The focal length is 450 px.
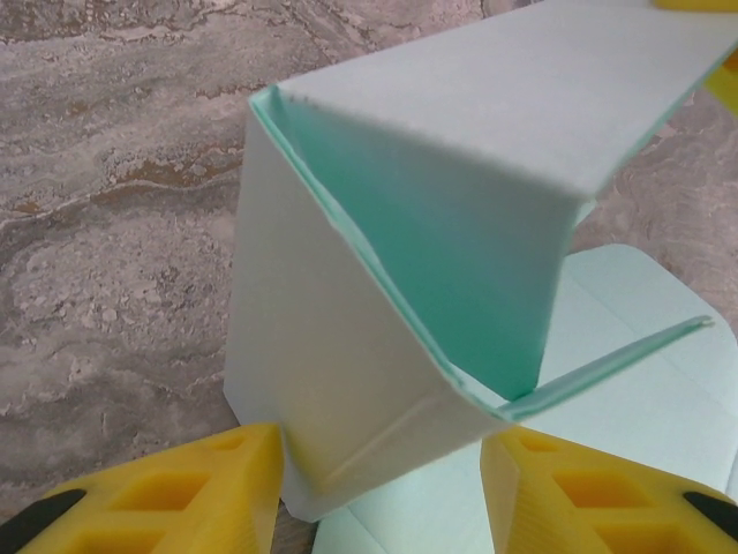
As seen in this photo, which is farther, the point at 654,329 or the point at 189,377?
the point at 654,329

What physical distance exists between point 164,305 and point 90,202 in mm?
46

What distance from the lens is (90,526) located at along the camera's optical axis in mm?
57

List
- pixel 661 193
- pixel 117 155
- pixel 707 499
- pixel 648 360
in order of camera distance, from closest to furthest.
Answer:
pixel 707 499 < pixel 117 155 < pixel 648 360 < pixel 661 193

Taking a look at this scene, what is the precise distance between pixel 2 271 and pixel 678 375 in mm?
251

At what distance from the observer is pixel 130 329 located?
0.13 m

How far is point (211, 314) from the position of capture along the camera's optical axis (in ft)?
0.47

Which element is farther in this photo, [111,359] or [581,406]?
[581,406]

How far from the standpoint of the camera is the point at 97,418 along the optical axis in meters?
0.12

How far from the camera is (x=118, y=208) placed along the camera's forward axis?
153mm

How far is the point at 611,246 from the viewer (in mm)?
228

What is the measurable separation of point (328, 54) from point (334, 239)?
205mm

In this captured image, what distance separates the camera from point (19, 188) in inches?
5.71

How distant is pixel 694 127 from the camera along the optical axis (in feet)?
1.09

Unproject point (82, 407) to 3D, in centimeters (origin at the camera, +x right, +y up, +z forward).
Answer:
(-7.8, -3.5, 12.0)

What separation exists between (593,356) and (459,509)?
90mm

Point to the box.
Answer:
(404, 267)

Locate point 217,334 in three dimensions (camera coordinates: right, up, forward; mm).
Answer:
(-49, -18, 142)
